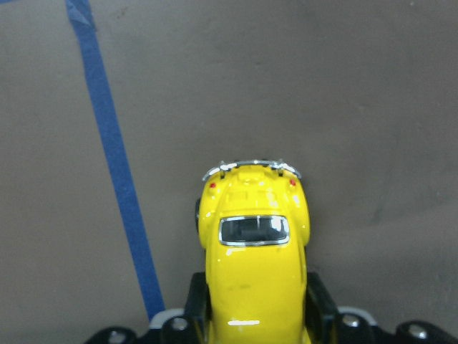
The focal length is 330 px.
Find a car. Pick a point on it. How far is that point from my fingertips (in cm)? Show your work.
Where the fingertips would meet: at (255, 294), depth ≈ 16.0 cm
Car: at (253, 221), depth ≈ 13.1 cm
Ahead = object depth - fingertip depth = 13.1 - 16.0 = -2.9 cm
Right of the fingertips ≈ -0.3 cm
Down from the fingertips ≈ -3.9 cm
Straight-line distance = √(ahead² + right² + down²) = √((-2.9)² + (-0.3)² + (-3.9)²) = 4.9 cm
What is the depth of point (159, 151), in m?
0.154
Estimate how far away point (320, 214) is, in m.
0.154
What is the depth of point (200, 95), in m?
0.148
